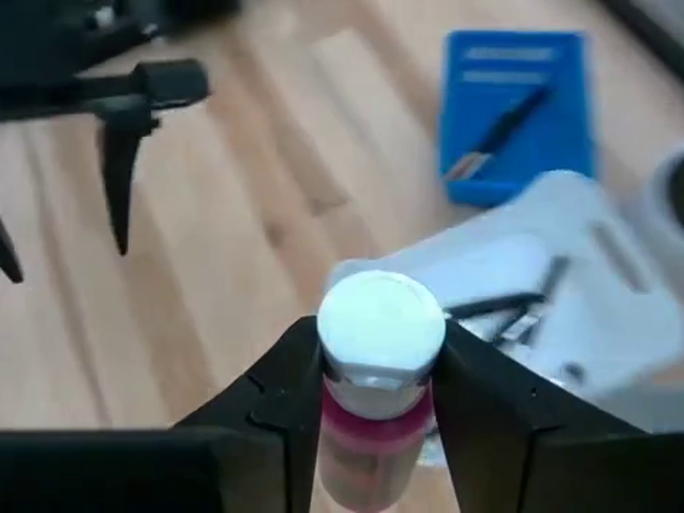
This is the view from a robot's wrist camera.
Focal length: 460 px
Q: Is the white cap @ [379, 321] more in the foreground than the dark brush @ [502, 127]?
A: yes
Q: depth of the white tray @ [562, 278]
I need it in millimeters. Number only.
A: 371
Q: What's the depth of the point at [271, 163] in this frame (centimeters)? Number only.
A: 44.2
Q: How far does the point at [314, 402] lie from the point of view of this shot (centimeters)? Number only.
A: 8.1
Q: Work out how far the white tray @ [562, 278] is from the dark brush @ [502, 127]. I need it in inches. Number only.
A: 5.9
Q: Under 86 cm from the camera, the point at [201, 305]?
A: yes
